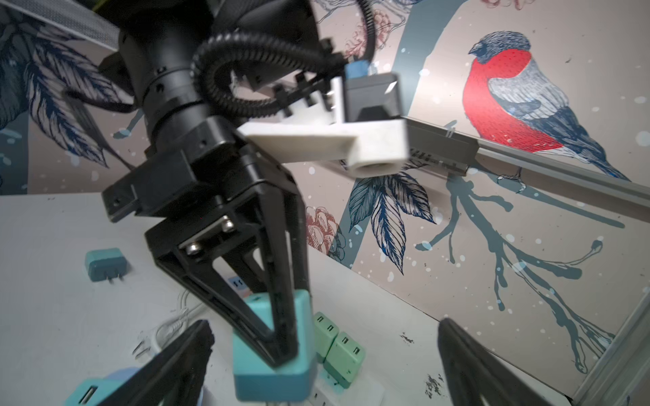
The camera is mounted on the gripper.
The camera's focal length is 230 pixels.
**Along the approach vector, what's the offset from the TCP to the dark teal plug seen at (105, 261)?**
~213 mm.

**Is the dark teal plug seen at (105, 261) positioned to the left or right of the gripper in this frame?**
Left.

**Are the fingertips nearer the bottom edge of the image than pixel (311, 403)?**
No.

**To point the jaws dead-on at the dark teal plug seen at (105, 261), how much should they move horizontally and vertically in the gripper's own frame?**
332 mm left and 149 mm down.

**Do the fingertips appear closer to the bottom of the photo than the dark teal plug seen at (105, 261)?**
Yes.

